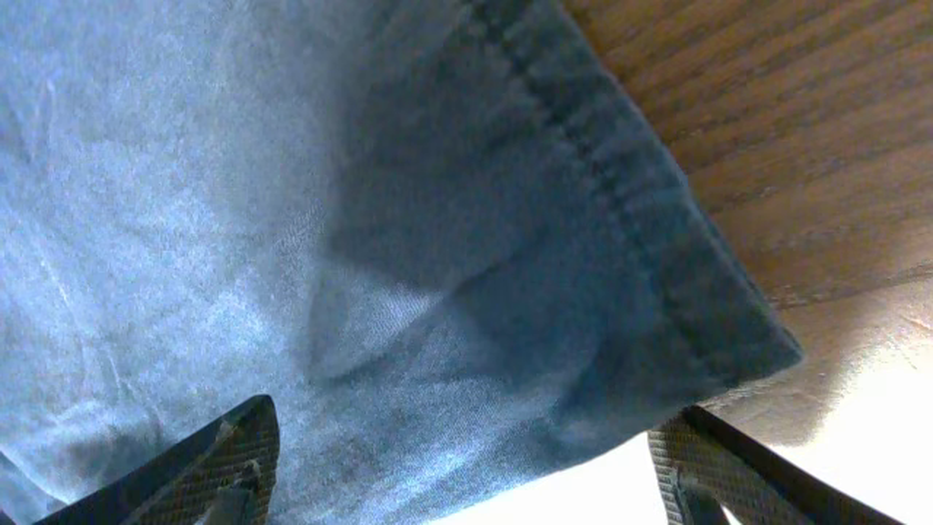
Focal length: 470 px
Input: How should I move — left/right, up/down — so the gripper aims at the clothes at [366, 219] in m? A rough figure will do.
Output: 0.02 m to the left, 0.04 m up
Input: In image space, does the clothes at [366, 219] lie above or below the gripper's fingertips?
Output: above
